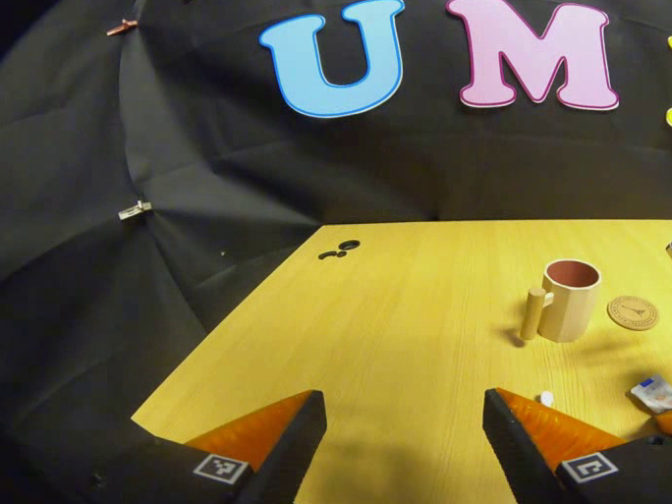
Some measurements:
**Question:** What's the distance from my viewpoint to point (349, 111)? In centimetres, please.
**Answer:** approx. 63.1 cm

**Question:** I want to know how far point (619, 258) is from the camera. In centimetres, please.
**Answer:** approx. 42.2 cm

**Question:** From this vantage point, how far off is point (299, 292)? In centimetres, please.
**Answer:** approx. 58.5 cm

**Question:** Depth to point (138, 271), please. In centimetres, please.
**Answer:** approx. 68.4 cm

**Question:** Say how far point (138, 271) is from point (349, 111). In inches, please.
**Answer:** approx. 26.1 in

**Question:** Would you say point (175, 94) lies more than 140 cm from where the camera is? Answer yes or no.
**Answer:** no

